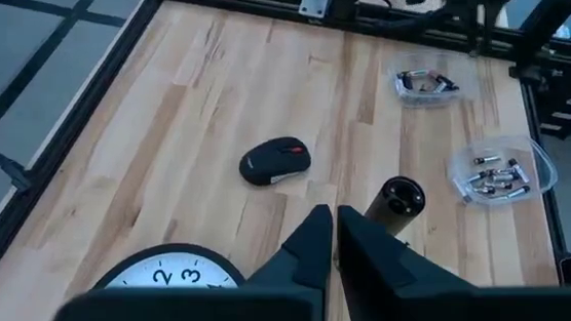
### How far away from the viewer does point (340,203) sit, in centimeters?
About 49.9 cm.

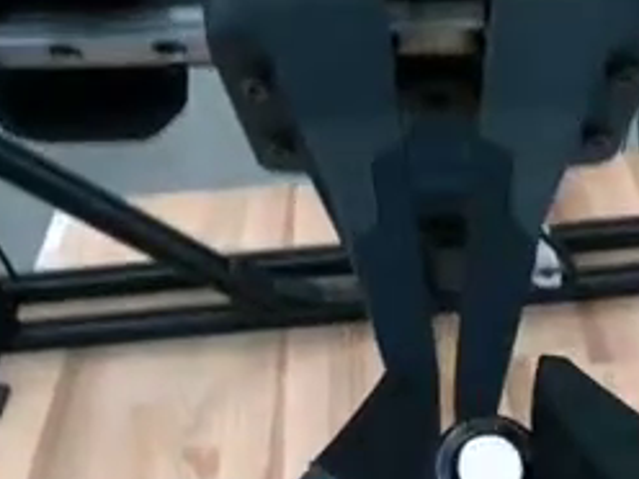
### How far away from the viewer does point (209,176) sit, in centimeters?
About 228.9 cm.

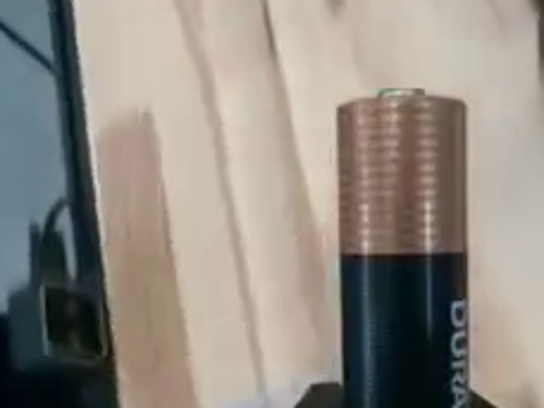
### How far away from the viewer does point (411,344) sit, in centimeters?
About 8.3 cm.

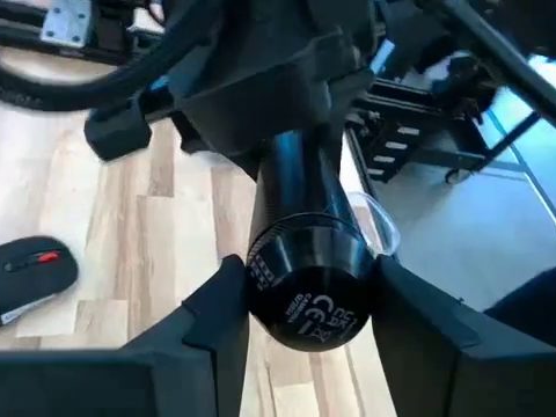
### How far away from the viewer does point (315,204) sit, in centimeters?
About 11.4 cm.

